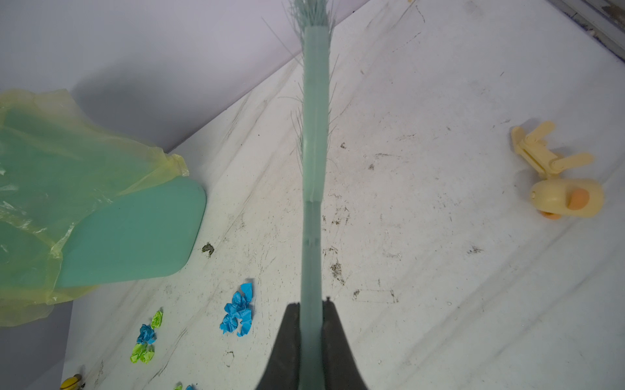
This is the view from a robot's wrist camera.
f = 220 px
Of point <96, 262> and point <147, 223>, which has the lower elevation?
point <147, 223>
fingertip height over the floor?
20.0 cm
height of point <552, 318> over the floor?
0.0 cm
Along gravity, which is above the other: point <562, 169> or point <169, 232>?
point <169, 232>
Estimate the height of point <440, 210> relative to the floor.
0.0 cm
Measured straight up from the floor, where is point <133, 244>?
11.0 cm
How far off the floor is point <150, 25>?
17.2 cm
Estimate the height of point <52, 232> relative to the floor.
20.1 cm
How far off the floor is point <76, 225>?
18.4 cm
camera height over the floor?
29.3 cm
